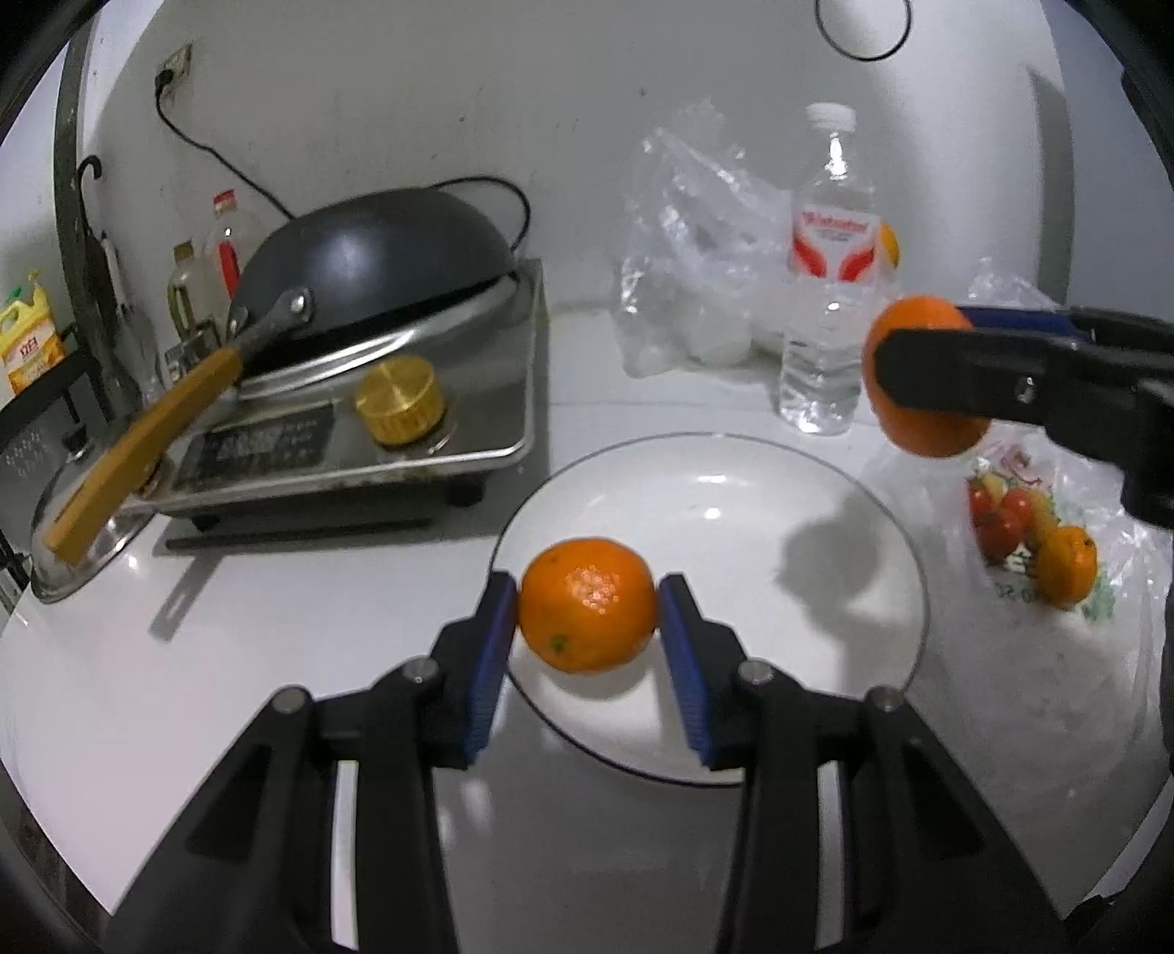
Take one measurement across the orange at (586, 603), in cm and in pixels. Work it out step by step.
Real size ~ 3.7 cm
Opposite edges: (582, 538), (591, 672)
Apparent size = sqrt((591 - 582)**2 + (672 - 538)**2) = 134 px
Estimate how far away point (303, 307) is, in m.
0.256
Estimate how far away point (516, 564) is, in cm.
17.8
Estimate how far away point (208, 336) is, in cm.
43.2
